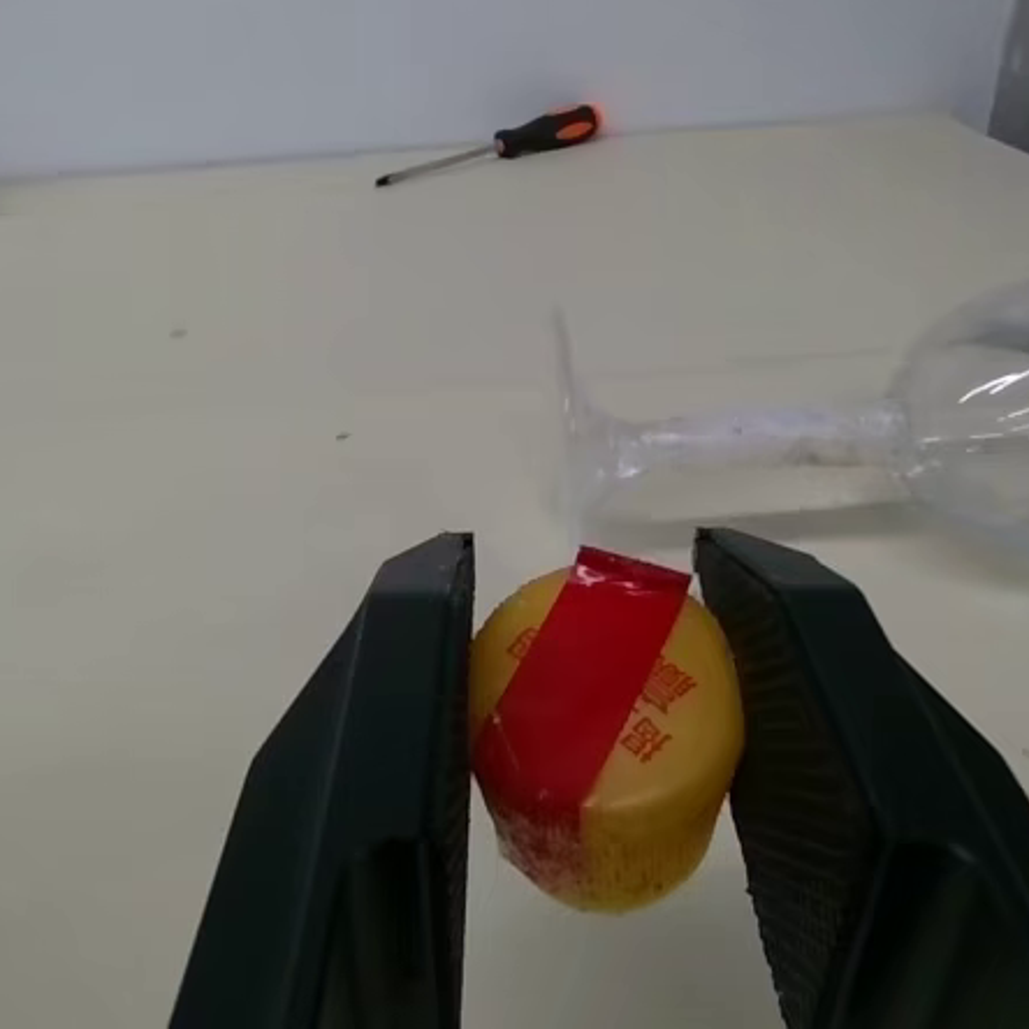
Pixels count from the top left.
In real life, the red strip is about 2.5 cm long.
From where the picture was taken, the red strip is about 7.6 cm away.
